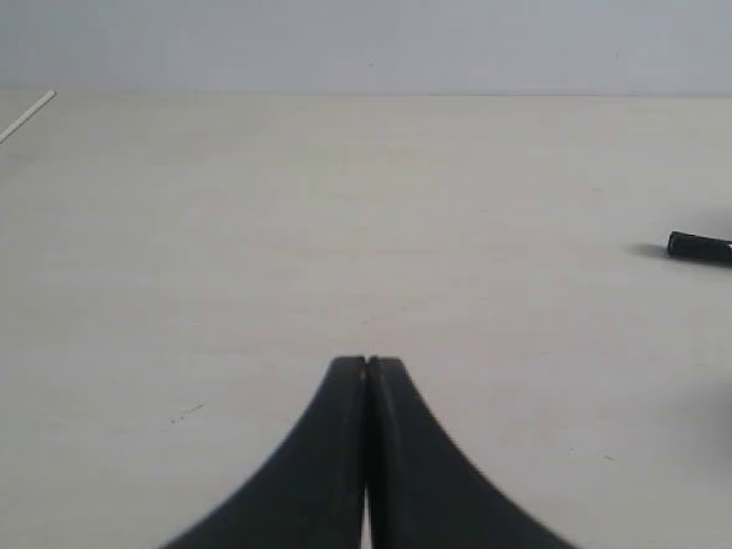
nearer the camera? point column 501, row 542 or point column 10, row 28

Point column 501, row 542.

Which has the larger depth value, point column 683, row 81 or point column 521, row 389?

Point column 683, row 81.

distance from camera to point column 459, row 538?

6.4 cm.

